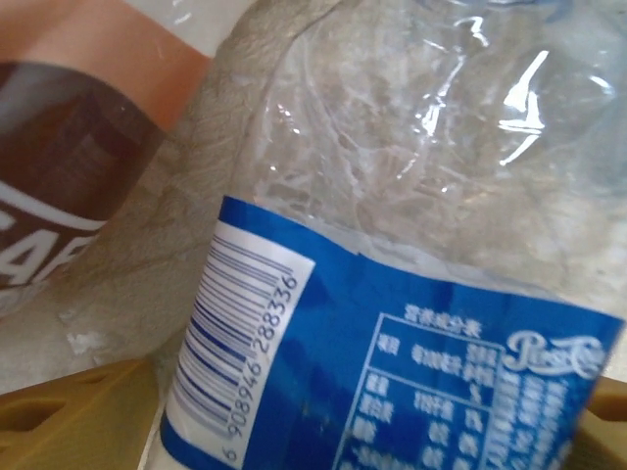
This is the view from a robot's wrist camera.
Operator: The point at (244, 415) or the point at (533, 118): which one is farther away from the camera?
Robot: point at (533, 118)
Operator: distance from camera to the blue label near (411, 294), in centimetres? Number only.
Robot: 5.5
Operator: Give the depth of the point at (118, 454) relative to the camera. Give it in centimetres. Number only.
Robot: 7.7
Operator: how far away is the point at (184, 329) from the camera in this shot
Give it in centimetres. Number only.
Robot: 9.2
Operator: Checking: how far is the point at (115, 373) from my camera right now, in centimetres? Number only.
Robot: 8.2
